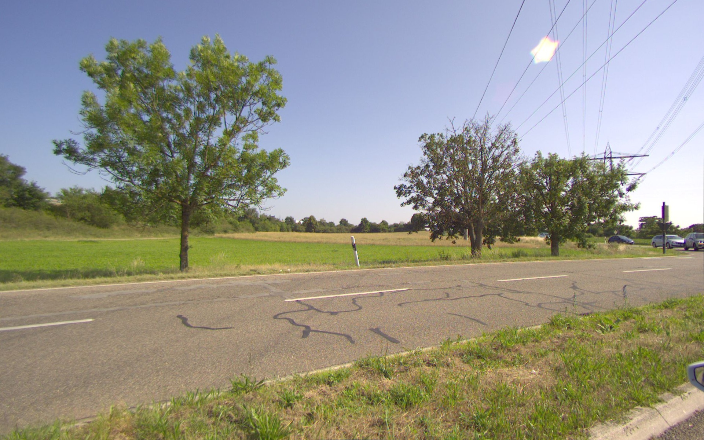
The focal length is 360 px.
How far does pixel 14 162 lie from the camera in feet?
256

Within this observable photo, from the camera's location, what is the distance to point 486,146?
18.1 metres

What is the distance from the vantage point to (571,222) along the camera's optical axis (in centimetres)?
1992

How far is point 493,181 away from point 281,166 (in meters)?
10.5

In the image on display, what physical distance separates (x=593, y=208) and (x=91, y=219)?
61.5 metres

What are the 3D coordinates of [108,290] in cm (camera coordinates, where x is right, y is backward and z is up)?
(-495, -727, -131)

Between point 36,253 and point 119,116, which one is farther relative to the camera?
point 36,253

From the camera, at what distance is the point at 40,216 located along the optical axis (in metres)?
45.8

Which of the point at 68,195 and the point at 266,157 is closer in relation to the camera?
the point at 266,157

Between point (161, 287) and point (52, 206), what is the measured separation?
197ft

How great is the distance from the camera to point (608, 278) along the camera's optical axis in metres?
9.90

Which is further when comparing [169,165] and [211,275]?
[169,165]

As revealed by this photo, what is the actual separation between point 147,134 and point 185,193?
78.3 inches

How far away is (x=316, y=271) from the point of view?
10.4 metres

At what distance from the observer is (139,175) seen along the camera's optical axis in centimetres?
1039

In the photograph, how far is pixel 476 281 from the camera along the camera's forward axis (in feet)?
29.9

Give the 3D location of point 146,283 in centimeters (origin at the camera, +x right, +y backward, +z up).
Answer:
(-469, -815, -132)

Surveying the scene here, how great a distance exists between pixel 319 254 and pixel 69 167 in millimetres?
17401

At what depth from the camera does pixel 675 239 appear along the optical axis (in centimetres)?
3758

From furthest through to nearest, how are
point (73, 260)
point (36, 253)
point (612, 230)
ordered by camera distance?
point (612, 230)
point (36, 253)
point (73, 260)

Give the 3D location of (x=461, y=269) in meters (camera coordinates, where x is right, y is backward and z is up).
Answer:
(3.37, -11.46, -1.42)

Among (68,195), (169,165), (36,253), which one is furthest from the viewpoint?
(68,195)

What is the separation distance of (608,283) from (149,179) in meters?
13.0
